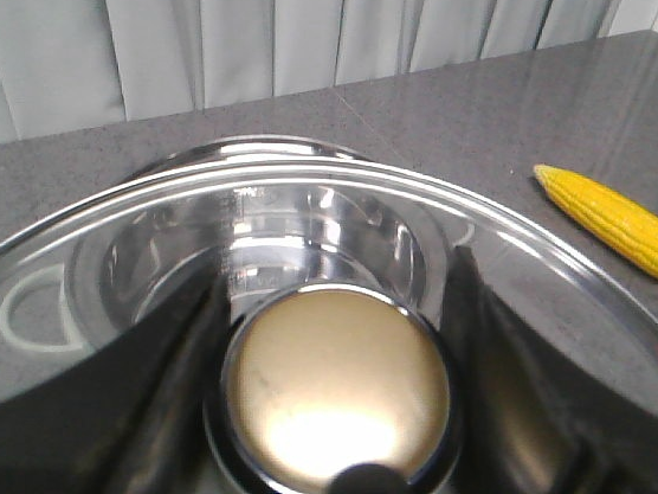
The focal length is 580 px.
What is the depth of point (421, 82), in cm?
85.4
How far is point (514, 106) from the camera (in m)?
0.82
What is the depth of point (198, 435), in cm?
9.5
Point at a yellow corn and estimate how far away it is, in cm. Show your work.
Pixel: (626, 226)
Edges: (599, 236), (624, 197)
Span in the image = √((624 - 599)² + (236 - 197)²) = 46 px
Actual span ≈ 4.6 cm
Distance = focal length · actual span / span in the image = 580 · 4.6 / 46 = 58.0 cm
